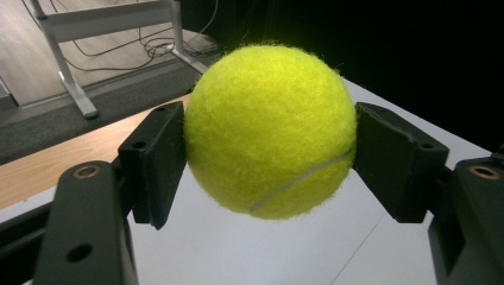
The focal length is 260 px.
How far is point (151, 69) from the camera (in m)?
1.848
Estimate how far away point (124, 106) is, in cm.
151.1
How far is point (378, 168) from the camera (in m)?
0.094
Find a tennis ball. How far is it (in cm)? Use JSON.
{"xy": [270, 127], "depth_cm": 8.8}
